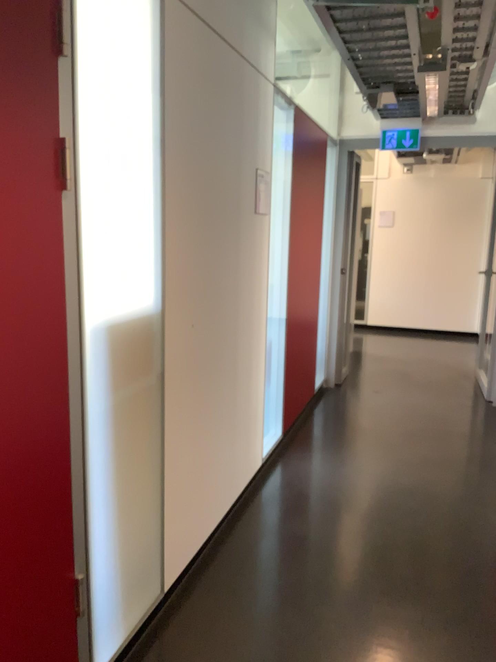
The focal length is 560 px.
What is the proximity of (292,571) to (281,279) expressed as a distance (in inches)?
67.7

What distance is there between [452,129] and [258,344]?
2493 millimetres

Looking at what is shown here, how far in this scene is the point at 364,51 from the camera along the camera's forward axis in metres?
2.79

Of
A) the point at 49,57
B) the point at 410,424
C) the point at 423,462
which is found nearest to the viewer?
the point at 49,57

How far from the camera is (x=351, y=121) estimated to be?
15.5ft

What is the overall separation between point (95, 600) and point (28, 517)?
467 mm

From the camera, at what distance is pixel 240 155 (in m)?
2.52

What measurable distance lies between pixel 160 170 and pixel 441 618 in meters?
1.92

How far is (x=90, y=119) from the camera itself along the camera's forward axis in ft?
4.65

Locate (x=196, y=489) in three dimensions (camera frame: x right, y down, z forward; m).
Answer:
(-0.22, 0.66, 2.32)

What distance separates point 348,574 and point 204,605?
0.63 metres

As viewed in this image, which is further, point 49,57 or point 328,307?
point 328,307

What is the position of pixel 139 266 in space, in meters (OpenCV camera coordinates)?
(-0.35, -0.20, 1.76)

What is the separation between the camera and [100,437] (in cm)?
160

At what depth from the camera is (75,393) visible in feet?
4.74

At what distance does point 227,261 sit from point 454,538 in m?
1.68

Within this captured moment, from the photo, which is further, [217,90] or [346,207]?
[346,207]

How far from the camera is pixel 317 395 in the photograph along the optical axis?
486cm

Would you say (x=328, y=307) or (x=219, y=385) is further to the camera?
(x=328, y=307)

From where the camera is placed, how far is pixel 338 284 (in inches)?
197

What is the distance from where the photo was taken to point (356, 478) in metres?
3.23

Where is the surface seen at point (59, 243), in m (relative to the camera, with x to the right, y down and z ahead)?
(-0.46, -0.21, 1.34)

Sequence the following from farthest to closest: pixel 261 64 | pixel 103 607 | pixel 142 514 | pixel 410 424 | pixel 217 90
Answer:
pixel 410 424 → pixel 261 64 → pixel 217 90 → pixel 142 514 → pixel 103 607
